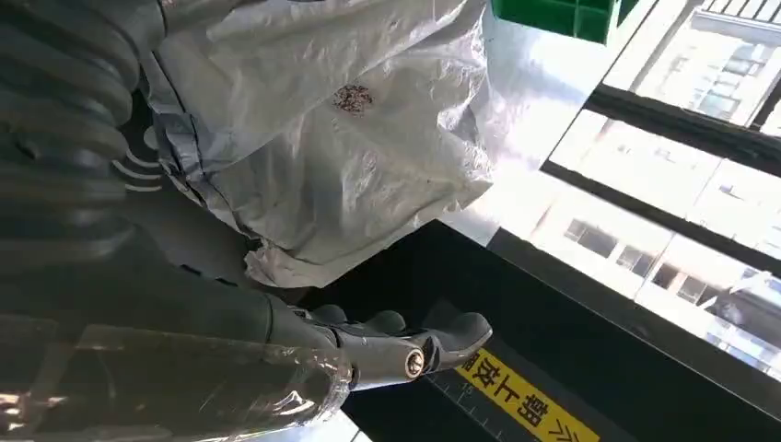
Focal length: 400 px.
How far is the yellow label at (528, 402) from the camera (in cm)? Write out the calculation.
Physical size ≈ 1.9 cm
Edges: (515, 420), (539, 389)
Apparent size = √((539 - 515)² + (420 - 389)²) = 39 px
Distance = focal length · physical size / apparent size = 400 · 1.9 / 39 = 19.5 cm
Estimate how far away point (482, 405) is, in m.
0.207
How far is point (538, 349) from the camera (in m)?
0.210
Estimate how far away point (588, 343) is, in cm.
20.4
